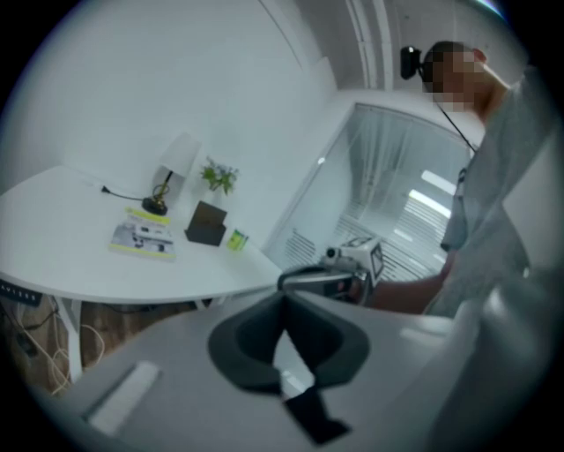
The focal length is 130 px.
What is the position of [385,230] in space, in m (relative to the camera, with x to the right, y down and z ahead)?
(0.589, 0.026, 0.654)

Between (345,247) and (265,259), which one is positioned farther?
(265,259)

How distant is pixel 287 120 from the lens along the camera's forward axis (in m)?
0.843

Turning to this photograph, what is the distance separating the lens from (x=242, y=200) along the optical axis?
92.7cm

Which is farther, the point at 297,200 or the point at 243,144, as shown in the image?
the point at 297,200

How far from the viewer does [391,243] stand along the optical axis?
0.620 metres

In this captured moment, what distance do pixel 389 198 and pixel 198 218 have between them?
104.3 cm

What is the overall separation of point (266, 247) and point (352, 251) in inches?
31.71

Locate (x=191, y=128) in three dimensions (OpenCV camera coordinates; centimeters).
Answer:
(-46.1, -49.4, 50.0)

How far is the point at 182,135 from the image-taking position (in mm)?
412

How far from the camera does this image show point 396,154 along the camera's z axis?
69.8 cm

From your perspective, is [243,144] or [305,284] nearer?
[305,284]

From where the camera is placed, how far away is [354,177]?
0.814 meters

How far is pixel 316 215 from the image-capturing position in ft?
2.860

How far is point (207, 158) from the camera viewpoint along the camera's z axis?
50.2 cm

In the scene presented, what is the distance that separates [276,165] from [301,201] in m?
0.352

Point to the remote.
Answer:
[147, 232]

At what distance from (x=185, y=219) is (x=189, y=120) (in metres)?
0.516
